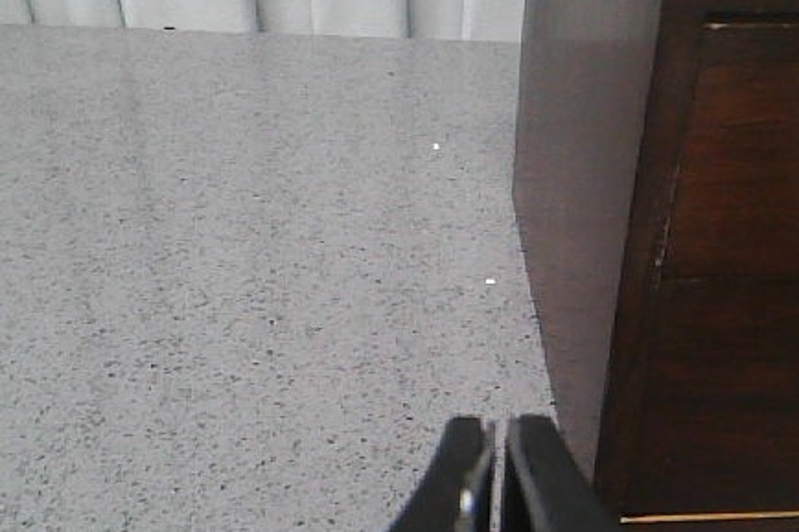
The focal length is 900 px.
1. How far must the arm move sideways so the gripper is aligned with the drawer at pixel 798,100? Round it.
Right: 8 cm.
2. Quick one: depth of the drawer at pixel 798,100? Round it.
24 cm.
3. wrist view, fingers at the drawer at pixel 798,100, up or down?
Up.
